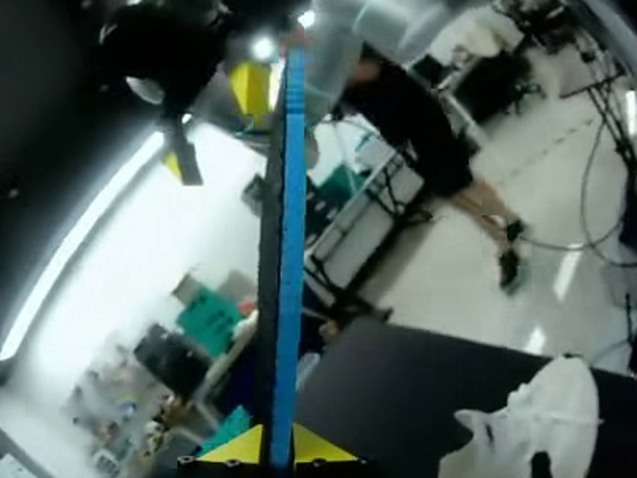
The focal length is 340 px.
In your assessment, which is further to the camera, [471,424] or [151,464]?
[151,464]

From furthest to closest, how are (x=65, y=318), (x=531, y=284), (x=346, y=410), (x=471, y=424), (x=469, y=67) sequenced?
(x=469, y=67)
(x=65, y=318)
(x=531, y=284)
(x=346, y=410)
(x=471, y=424)

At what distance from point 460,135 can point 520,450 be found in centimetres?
419.7

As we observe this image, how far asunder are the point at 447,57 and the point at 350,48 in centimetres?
463.0

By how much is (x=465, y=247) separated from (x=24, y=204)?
384.1 centimetres

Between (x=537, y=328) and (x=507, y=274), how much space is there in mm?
493

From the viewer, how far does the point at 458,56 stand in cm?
399.0

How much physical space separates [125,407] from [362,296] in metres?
2.691

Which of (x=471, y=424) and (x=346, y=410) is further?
(x=346, y=410)

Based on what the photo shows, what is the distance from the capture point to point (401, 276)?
2.842 meters

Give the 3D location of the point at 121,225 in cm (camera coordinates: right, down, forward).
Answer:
(-191.3, -20.1, 288.8)

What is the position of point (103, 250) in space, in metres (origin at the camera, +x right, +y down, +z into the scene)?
(-2.094, 0.040, 2.815)

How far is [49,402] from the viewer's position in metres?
2.422

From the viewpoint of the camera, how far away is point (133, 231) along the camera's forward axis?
2912 mm

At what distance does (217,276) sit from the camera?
3.066 m

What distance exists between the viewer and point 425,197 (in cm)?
376.7

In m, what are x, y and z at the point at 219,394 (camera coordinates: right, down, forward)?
(-0.840, 1.325, 2.551)

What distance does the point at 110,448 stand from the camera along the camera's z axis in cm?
253.4

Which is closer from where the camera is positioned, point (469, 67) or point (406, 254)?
point (406, 254)

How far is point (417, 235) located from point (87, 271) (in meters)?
3.295

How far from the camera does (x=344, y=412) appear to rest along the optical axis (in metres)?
0.635

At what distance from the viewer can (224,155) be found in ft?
10.494

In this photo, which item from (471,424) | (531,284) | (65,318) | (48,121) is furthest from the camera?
(65,318)
